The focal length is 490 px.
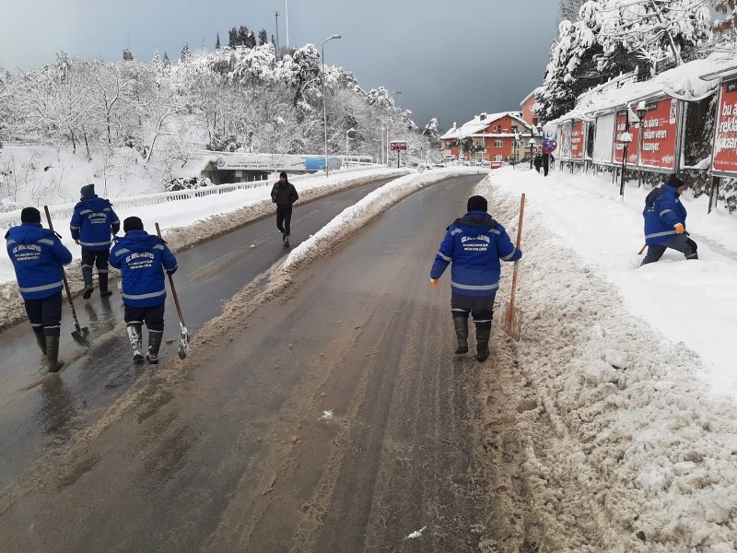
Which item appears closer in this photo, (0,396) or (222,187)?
(0,396)

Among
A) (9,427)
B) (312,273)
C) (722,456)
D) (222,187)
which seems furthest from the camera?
(222,187)

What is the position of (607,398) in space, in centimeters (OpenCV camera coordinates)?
(198, 101, 408)

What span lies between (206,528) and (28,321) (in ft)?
20.1

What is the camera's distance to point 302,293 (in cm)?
848

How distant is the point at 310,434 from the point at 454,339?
9.01 feet

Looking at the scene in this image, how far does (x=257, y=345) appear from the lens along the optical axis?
6211 millimetres

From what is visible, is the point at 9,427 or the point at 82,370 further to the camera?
the point at 82,370

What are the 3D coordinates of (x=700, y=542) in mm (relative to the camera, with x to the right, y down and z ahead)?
(1758, 1407, 2602)

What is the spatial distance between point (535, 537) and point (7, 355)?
6.44 meters

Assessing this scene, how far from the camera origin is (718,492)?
2.75 metres

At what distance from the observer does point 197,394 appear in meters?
4.96

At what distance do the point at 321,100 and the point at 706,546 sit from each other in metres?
81.9

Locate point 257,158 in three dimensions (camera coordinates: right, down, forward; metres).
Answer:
(-12.20, -13.00, 54.00)

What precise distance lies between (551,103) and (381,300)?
3937 centimetres

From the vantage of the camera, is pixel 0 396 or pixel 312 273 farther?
pixel 312 273

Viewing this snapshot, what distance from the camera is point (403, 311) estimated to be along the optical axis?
7441 millimetres

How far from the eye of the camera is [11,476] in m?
3.75

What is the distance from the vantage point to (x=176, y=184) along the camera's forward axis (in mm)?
48531

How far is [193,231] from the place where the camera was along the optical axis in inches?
565

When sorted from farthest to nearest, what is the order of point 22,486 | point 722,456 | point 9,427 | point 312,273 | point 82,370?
point 312,273
point 82,370
point 9,427
point 22,486
point 722,456

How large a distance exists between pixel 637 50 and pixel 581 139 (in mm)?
8507

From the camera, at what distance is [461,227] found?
561 centimetres
